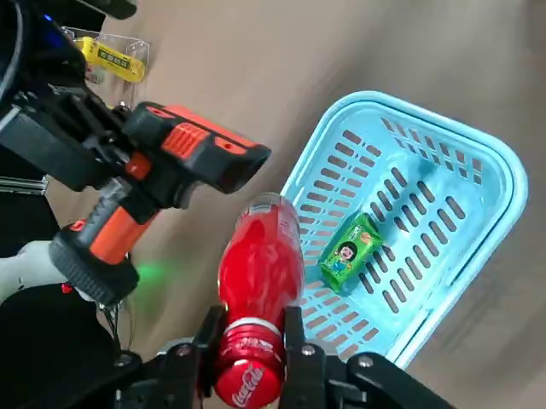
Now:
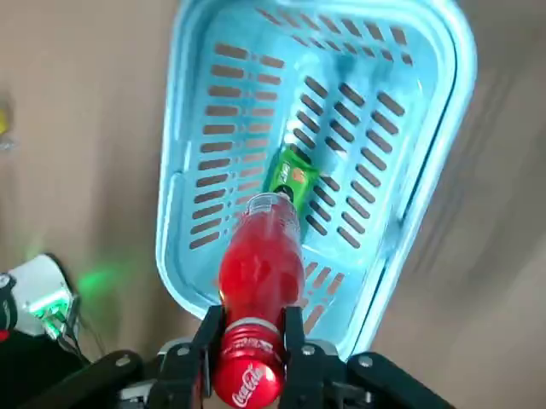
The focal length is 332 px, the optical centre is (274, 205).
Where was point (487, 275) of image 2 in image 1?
[505, 372]
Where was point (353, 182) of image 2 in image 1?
[407, 258]
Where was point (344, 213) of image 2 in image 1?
[392, 280]
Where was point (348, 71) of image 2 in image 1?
[428, 173]
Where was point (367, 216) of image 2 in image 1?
[411, 288]
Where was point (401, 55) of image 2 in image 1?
[473, 176]
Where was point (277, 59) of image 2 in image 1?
[378, 150]
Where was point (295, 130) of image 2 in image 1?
[372, 204]
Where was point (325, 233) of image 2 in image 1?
[371, 292]
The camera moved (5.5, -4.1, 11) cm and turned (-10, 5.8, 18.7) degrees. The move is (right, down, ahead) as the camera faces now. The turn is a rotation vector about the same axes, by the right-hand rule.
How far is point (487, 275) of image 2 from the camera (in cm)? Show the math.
Same point in image 1: (505, 372)
Lens distortion: small
Without the rotation = (505, 372) rotated by (10, -5.8, -18.7) degrees = (476, 231)
Shift in y = 231 - 275 = -44 px
Pixels from centre = 231 - 205 = 26 px
Depth = (focal length · move down - pixels from centre · move ahead) / shift = (332 · (-4.1) - 26 · 11) / (-44) = (-1361.2 - 286) / (-44) = -1647.2 / (-44) = 37.4 cm
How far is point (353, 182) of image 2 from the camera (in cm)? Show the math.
Same point in image 1: (407, 258)
Lens distortion: small
Without the rotation = (407, 258) rotated by (10, -5.8, -18.7) degrees = (370, 161)
Shift in y = 161 - 182 = -21 px
Pixels from centre = 161 - 205 = -44 px
Depth = (focal length · move down - pixels from centre · move ahead) / shift = (332 · (-4.1) - (-44) · 11) / (-21) = (-1361.2 - (-484)) / (-21) = -877.2 / (-21) = 41.8 cm
